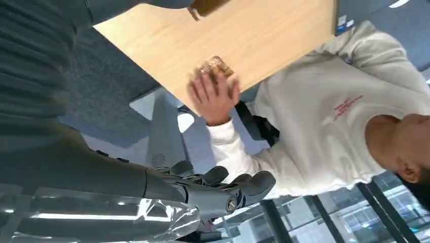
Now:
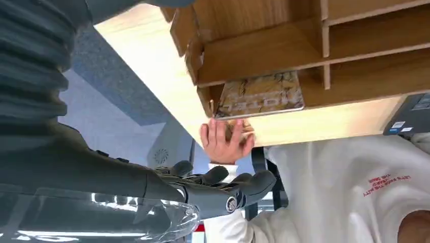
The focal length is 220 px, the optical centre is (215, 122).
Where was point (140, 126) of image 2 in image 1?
[125, 149]
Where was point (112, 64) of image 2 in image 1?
[76, 94]
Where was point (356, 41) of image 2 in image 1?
out of view
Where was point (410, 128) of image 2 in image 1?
[352, 21]
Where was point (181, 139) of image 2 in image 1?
[170, 139]
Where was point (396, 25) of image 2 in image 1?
out of view
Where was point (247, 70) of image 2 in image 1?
out of view
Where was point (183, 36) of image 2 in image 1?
out of view
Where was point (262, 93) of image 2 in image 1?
out of view
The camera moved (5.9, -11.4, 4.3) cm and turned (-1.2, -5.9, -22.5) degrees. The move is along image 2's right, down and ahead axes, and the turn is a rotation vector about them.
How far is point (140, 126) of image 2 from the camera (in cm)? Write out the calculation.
In image 1: (125, 149)
Lens distortion: small
Without the rotation = (125, 149) rotated by (1.2, 5.9, 22.5) degrees = (148, 113)
Parallax in y = 113 - 126 = -13 px
Pixels from centre = 113 - 122 = -9 px
Depth = (focal length * move down - pixels from centre * move ahead) / parallax = (220 * (-11.4) - (-9) * 4.3) / (-13) = (-2508 - (-38.7)) / (-13) = -2469.3 / (-13) = 189.9 cm
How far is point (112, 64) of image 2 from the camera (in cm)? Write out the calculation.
In image 1: (76, 94)
Lens distortion: small
Without the rotation = (76, 94) rotated by (1.2, 5.9, 22.5) degrees = (125, 47)
Parallax in y = 47 - 64 = -17 px
Pixels from centre = 47 - 122 = -75 px
Depth = (focal length * move down - pixels from centre * move ahead) / parallax = (220 * (-11.4) - (-75) * 4.3) / (-17) = (-2508 - (-322.5)) / (-17) = -2185.5 / (-17) = 128.6 cm
